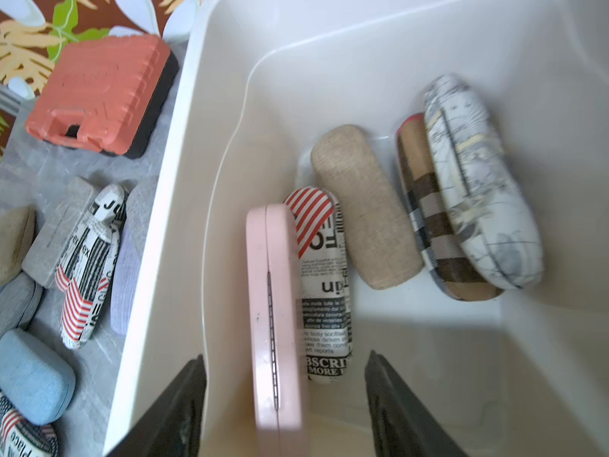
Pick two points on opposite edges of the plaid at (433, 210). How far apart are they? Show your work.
Real span ≈ 14.6 cm
Edge pixels: (397, 132), (474, 300)
Apparent span = √((474 − 397)² + (300 − 132)²) = 185 px
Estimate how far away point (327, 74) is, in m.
0.223
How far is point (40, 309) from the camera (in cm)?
40.9
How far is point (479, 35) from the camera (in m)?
0.181
